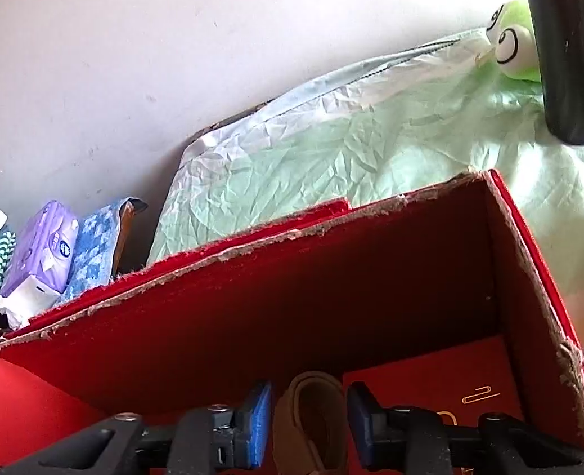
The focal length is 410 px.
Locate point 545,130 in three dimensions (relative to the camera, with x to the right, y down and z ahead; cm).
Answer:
(21.8, -10.0, 31.0)

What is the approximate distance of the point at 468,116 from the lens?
0.36m

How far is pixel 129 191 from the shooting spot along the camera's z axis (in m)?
0.68

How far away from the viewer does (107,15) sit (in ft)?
1.53

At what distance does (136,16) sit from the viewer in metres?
0.47

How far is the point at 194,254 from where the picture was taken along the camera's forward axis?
0.546 ft

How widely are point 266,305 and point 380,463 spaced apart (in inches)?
4.04

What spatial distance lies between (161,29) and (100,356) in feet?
1.45

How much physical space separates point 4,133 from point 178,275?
64.3 cm

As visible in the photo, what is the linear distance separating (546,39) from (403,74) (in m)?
0.21

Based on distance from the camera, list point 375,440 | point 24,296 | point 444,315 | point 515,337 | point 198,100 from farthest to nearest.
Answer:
point 198,100
point 24,296
point 444,315
point 515,337
point 375,440

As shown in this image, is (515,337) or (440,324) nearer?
(515,337)

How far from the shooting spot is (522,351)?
5.40 inches

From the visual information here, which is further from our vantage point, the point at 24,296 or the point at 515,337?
the point at 24,296

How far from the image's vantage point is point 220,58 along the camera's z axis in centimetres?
52.4

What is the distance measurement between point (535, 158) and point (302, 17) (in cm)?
33.7

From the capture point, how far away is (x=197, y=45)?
1.667 ft

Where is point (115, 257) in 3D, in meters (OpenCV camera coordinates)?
(-0.226, 0.022, 0.503)

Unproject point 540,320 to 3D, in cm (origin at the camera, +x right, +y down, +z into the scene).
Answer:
(6.7, 2.1, 9.7)

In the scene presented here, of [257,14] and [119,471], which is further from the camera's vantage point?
[257,14]

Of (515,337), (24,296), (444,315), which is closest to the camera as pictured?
(515,337)

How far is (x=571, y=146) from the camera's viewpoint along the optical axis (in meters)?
0.29

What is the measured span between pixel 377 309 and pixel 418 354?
4.8 centimetres
